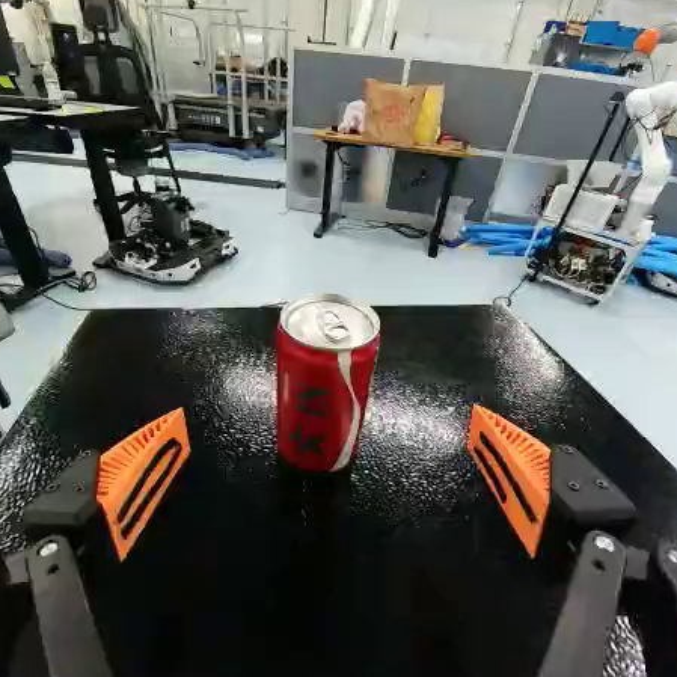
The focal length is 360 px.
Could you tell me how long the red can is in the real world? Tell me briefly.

Looks like 11.1cm.

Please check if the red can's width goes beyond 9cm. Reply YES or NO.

NO

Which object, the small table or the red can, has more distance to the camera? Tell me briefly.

The small table is the farther one.

